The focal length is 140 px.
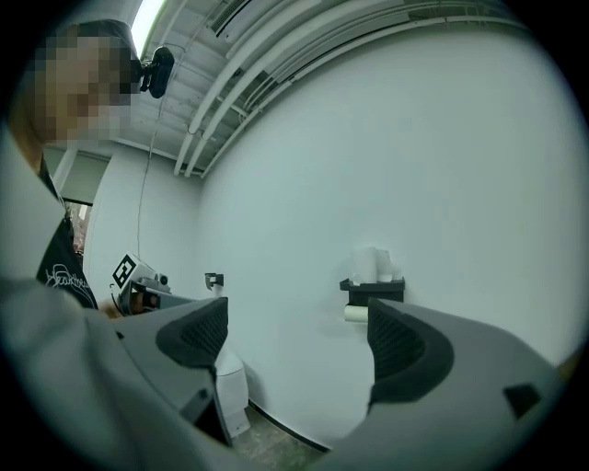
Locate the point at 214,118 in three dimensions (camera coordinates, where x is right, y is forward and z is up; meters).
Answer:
(-0.765, 1.000, 1.113)

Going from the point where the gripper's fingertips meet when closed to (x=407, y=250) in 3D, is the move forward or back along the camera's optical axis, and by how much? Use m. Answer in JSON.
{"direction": "forward", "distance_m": 0.225}

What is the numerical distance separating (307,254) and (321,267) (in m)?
0.079

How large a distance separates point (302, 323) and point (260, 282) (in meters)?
0.305

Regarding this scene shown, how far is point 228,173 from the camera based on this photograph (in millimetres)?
1267

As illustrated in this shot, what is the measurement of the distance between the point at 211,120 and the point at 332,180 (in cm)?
142.6

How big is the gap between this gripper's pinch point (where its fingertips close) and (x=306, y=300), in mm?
467

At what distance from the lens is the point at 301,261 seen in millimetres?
564

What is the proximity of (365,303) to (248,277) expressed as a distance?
0.643 m

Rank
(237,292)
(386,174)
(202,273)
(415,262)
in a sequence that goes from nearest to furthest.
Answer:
(415,262) → (386,174) → (237,292) → (202,273)

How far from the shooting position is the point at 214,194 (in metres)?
1.428

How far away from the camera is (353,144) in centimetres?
47.8

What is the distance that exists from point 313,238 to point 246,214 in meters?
0.550

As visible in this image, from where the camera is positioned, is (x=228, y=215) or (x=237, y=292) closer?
(x=237, y=292)

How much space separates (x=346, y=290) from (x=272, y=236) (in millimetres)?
451

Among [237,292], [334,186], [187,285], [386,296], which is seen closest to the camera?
[386,296]

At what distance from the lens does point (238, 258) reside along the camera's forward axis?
0.878 meters

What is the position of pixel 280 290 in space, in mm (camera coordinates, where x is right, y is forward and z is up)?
(-65, 611, -261)

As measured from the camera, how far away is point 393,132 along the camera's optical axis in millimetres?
377

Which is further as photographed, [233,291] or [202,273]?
[202,273]

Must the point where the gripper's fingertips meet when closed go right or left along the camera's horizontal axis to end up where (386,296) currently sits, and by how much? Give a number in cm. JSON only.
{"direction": "right", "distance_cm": 27.6}

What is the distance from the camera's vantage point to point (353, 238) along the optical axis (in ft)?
1.448

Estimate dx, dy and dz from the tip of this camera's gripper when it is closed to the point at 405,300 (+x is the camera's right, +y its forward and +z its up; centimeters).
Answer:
(32.1, 20.3, -13.6)

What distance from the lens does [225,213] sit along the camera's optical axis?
111.9 centimetres

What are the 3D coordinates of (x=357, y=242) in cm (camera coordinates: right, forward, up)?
(20.7, 43.2, -2.9)

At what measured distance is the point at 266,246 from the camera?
0.717 meters

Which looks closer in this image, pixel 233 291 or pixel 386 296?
pixel 386 296
